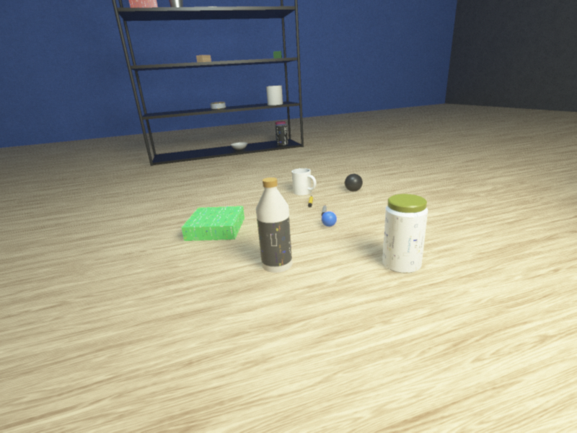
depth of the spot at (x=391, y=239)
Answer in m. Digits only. 0.654
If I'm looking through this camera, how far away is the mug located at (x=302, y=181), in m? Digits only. 1.140
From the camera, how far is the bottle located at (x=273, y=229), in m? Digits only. 0.663
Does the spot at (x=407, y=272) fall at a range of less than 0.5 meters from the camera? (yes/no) No
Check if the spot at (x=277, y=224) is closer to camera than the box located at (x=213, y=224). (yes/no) Yes
